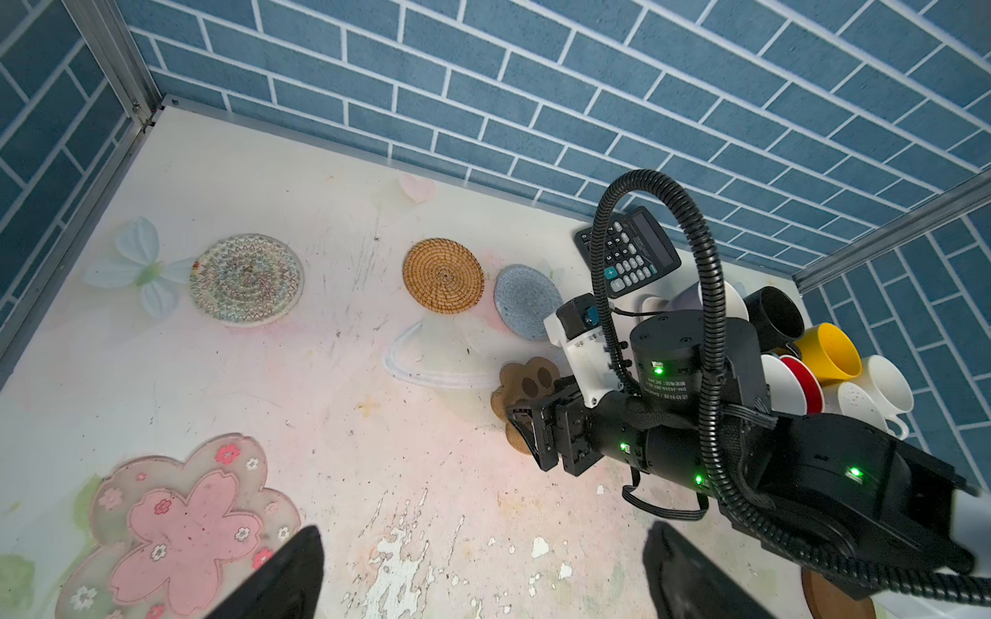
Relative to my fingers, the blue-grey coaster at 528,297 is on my right.
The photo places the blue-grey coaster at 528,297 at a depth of four hundred eighty-nine millimetres.
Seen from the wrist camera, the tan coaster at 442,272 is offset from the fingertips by forty-nine millimetres to the left.
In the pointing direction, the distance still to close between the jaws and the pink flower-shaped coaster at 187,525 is one hundred thirty-two millimetres.
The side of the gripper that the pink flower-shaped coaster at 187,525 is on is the left.
